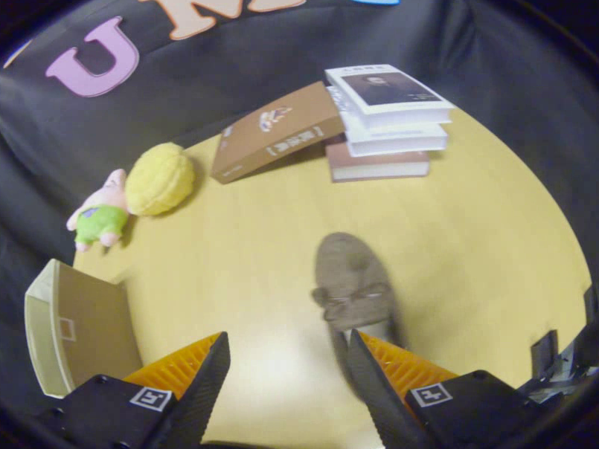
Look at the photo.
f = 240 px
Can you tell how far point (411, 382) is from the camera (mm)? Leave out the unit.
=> 76
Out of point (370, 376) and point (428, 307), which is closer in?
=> point (370, 376)
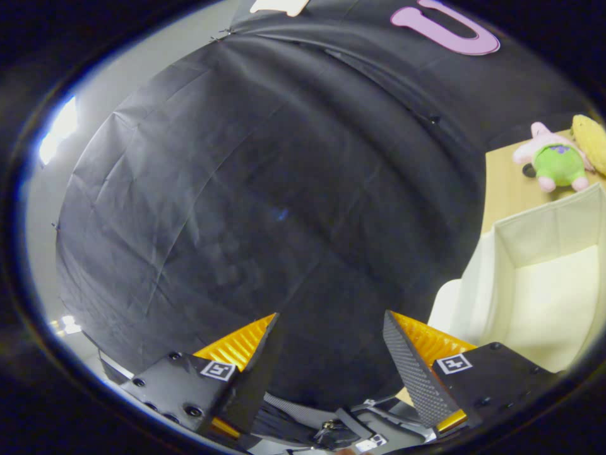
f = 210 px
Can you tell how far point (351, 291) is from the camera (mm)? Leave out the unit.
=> 486
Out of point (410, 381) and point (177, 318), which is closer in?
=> point (410, 381)
